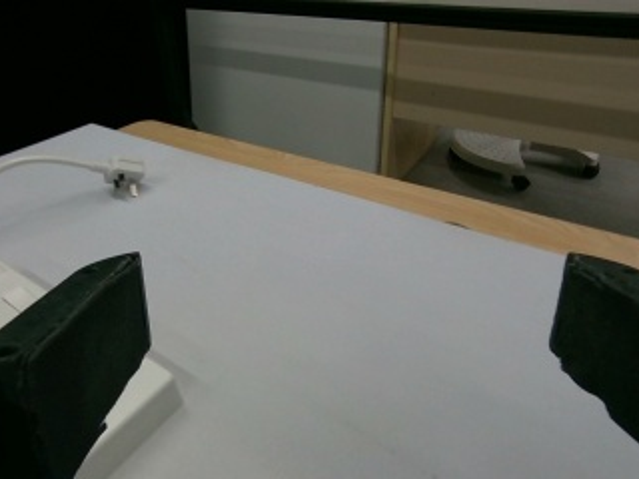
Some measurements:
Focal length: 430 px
nearer the camera, the surface at (398, 74) or the surface at (216, 454) ... The surface at (216, 454).
white plug in view ... Yep.
nearer to lens (the surface at (228, 460) / the surface at (208, 166)) ... The surface at (228, 460).
